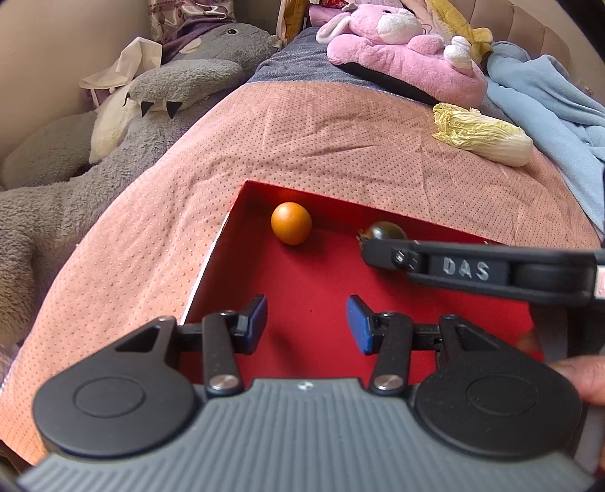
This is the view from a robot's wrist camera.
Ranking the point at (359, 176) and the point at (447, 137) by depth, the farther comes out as the point at (447, 137).
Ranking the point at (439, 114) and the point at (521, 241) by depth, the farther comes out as the point at (439, 114).
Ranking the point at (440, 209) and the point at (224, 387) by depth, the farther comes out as the point at (440, 209).
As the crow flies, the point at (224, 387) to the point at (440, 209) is 30.1 cm.
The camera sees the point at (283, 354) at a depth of 16.5 cm.
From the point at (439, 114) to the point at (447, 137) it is 4.8 cm.
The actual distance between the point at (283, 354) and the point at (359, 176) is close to 21.1 cm.
